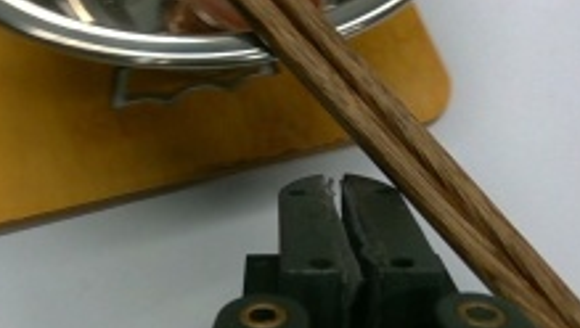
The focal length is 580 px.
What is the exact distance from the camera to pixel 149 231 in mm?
143

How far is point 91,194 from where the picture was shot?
0.466ft

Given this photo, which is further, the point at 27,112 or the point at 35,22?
the point at 27,112

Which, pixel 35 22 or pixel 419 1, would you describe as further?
pixel 419 1

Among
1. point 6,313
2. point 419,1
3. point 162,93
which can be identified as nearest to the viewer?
point 6,313

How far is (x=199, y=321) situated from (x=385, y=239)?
0.216 ft

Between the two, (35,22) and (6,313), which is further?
(6,313)

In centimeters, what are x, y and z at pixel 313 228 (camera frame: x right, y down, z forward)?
(0.4, 1.0, 9.0)

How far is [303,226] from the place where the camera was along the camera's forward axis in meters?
0.09

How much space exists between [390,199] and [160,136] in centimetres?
7.4

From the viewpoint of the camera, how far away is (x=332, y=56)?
90mm

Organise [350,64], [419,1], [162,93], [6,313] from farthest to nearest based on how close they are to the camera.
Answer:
1. [419,1]
2. [162,93]
3. [6,313]
4. [350,64]

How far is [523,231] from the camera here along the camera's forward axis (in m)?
0.15

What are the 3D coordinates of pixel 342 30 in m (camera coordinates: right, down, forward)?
(0.008, -0.021, 0.092)

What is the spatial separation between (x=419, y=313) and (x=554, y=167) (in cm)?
10.4

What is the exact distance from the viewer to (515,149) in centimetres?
16.2

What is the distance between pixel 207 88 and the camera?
0.15m

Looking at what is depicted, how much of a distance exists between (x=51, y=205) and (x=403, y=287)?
9.8 cm

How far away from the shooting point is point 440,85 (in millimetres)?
164

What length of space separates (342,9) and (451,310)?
54 millimetres

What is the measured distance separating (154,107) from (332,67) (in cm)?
7.7

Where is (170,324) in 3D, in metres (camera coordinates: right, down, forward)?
(-0.028, 0.038, 0.134)

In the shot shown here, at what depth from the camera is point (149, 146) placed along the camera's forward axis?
0.488 feet
